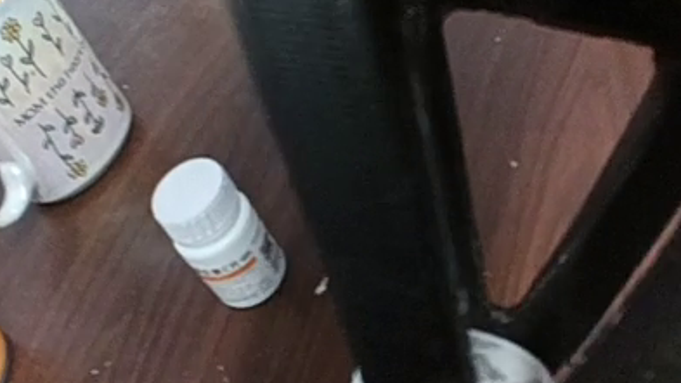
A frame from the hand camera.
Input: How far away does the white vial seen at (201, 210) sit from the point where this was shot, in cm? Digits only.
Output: 18.6
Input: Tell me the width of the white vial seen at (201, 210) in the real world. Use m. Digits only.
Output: 0.030
